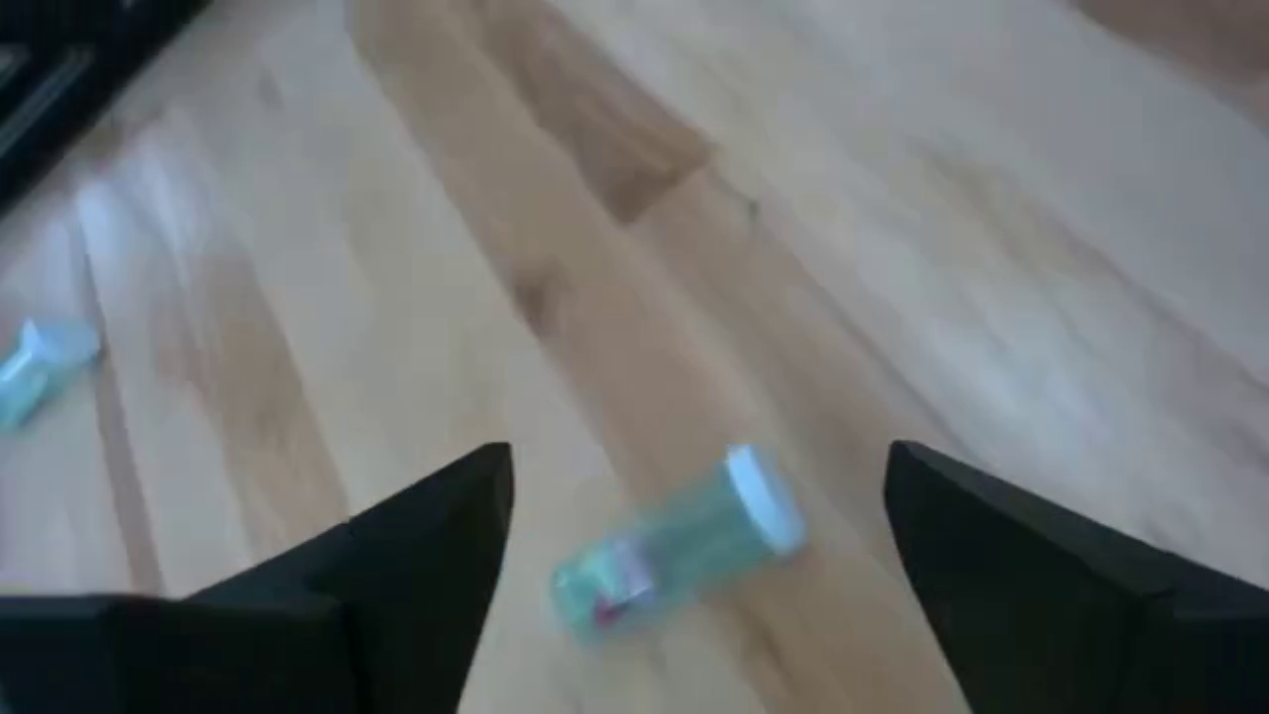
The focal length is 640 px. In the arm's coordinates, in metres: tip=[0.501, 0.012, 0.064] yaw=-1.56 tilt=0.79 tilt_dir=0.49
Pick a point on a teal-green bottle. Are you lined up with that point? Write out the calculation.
Teal-green bottle: at (675, 546)
Going straight down, the gripper lands at: (767, 496)
Error right in the image ≈ -0.026 m
Error up in the image ≈ -0.011 m
Image right, in the arm's axes = (cos(yaw), sin(yaw)) = (cos(-1.56), sin(-1.56)) = (0.011, -1.000)
Image up, in the arm's axes = (-sin(yaw), cos(yaw)) = (1.000, 0.011)
Move = error right × image right + error up × image up = -0.026 × (0.011, -1.000) + (-0.011) × (1.000, 0.011) = (-0.011, 0.026) m
Goal = tip + move = (0.501, 0.012) + (-0.011, 0.026) = (0.490, 0.038) m
Distance to move = √((-0.011)² + 0.026²) = 0.028 m
Lined up (within 0.02 m)? 0.028 ≥ 0.02, so no
